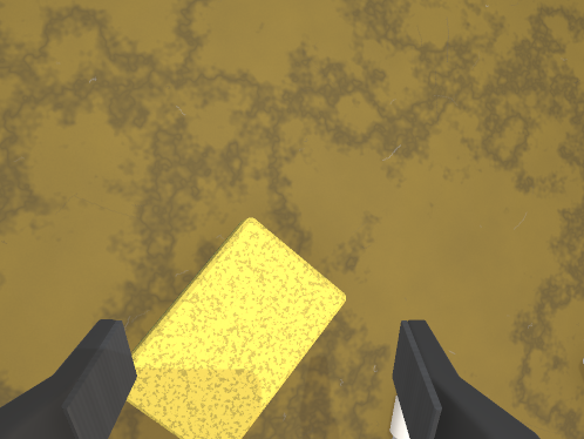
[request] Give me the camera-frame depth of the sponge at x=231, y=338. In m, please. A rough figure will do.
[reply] About 0.16 m from the camera.
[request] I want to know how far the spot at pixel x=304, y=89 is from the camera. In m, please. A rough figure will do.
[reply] Around 0.21 m.
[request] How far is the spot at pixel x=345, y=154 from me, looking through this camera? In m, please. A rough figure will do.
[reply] Its depth is about 0.21 m.
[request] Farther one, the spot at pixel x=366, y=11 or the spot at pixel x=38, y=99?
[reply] The spot at pixel x=366, y=11 is deeper.
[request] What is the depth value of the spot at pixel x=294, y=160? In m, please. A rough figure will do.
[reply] 0.20 m, roughly.
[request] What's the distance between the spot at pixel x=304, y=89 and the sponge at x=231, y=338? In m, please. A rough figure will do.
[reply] It's about 0.14 m.
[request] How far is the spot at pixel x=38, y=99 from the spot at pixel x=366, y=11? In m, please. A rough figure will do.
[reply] roughly 0.19 m
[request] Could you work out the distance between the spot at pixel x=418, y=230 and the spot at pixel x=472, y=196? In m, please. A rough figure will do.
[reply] I'd say 0.04 m.
